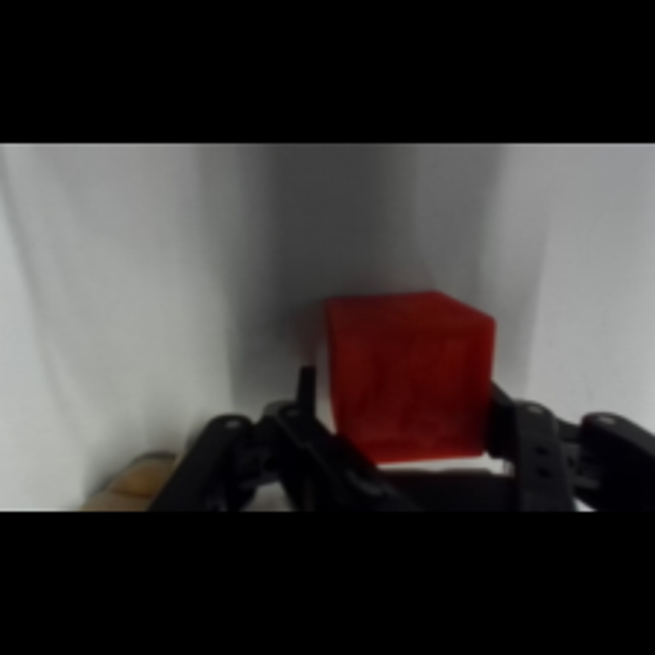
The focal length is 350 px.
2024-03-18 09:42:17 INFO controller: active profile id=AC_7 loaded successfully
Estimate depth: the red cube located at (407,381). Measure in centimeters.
Depth: 11.7 centimeters.
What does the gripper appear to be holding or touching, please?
It appears to have a red cube between its black jaws.
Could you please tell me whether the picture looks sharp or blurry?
Somewhat blurry.
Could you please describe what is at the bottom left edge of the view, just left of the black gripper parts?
It is a partly visible, rounded tan or yellowish object that is cut off by the edge of the view.
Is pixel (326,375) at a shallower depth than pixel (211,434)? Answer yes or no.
no
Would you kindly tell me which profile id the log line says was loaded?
AC_7
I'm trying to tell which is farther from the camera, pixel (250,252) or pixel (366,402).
The farther one is pixel (250,252).
